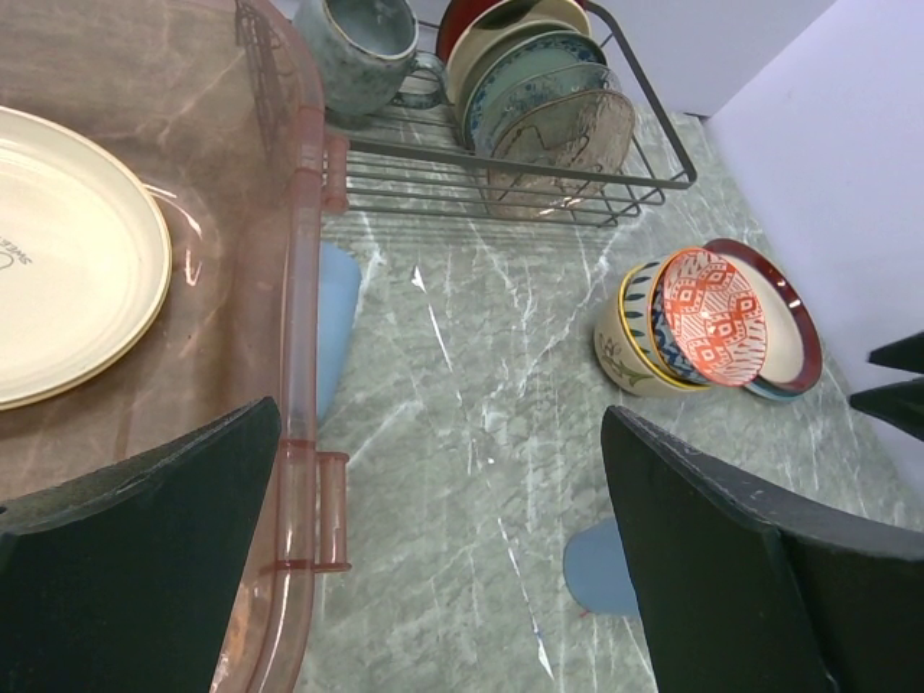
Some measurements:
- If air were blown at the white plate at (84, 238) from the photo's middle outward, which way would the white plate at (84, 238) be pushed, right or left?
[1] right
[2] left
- 2
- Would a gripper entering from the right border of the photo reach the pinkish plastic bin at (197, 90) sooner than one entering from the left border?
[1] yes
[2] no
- 2
